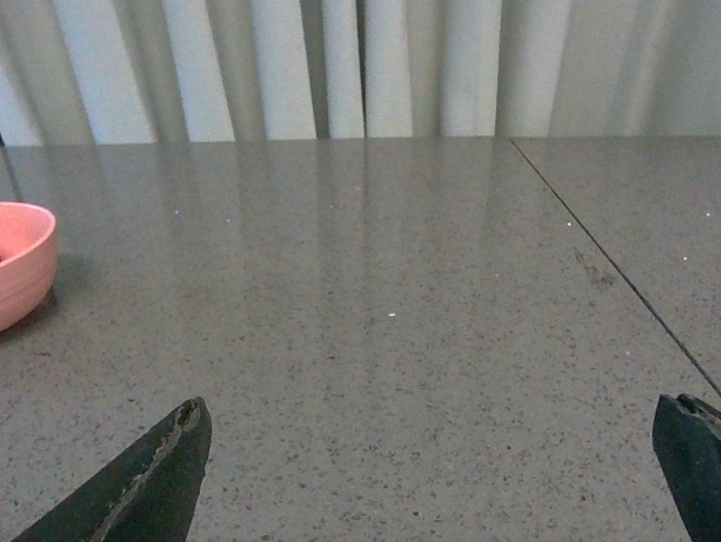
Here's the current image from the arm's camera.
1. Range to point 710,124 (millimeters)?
~734mm.
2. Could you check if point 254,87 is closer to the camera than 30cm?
Nope.
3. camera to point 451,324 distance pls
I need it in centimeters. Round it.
~34cm.
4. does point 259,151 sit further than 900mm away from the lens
Nope.
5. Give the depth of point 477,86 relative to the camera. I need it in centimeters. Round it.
~70cm.
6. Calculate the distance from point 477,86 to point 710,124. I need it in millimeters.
~329mm.
